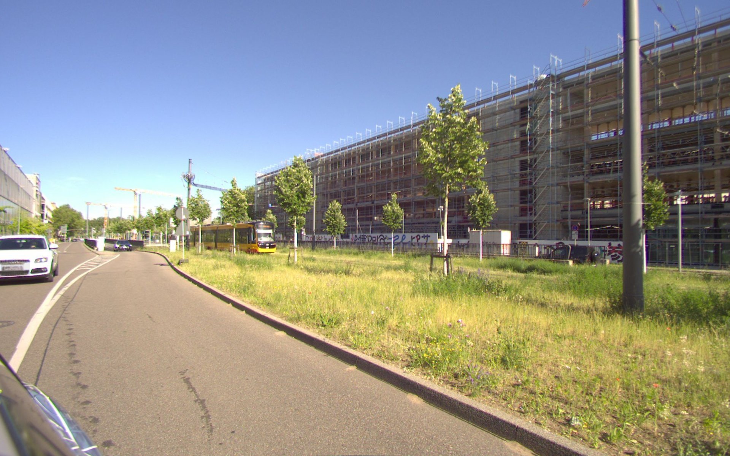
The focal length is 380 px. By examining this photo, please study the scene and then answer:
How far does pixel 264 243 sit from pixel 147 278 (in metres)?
23.8

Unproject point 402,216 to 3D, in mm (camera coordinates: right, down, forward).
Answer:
(4102, -938, 36158)

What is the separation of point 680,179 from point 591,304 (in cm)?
4021

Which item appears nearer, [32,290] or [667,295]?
[667,295]

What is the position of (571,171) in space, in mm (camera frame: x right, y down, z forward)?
(23768, -6038, 42477)

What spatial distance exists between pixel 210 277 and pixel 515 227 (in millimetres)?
42871

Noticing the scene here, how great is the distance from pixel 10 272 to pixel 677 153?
5575cm

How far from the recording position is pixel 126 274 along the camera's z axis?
16815 millimetres

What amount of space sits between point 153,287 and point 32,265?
4594mm

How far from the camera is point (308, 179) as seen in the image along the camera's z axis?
20.0m

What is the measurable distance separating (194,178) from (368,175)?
122 feet

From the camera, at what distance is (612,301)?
28.3 feet

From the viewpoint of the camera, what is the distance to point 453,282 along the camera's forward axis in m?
10.6

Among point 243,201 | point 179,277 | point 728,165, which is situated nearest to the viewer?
point 179,277

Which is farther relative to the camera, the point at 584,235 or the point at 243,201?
the point at 584,235

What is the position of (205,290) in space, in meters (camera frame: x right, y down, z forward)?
(-4.34, 1.75, 10.72)

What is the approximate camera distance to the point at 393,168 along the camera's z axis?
64849 mm

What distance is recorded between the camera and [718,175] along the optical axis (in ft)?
117

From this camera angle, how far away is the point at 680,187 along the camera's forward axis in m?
39.0

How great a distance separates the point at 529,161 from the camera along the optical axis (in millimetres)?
48012

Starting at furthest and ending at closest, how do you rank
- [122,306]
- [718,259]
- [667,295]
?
[718,259] > [122,306] > [667,295]

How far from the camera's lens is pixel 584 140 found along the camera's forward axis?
138 feet

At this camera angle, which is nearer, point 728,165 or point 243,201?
point 243,201
